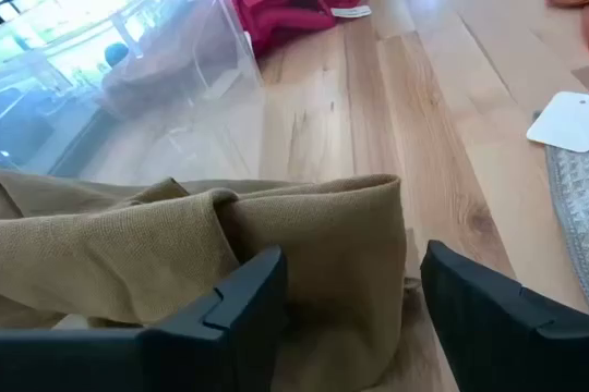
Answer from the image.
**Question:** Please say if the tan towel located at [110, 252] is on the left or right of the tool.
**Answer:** left

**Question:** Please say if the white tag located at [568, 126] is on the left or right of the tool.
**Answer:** right

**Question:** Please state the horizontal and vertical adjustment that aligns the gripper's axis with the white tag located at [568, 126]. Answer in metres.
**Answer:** right 0.140 / up 0.024

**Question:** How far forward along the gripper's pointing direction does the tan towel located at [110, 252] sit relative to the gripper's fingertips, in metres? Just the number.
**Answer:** 0.009

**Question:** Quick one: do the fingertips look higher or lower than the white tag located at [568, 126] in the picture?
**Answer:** lower

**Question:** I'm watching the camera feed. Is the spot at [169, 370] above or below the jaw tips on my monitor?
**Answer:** below

